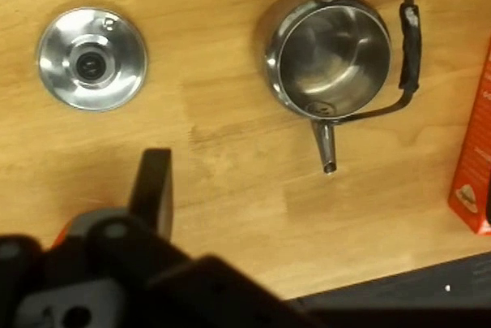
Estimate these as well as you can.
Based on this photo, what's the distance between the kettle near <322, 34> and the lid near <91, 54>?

About 8.2 in

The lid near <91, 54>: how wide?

About 3.7 in

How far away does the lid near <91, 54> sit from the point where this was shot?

About 20.0 in

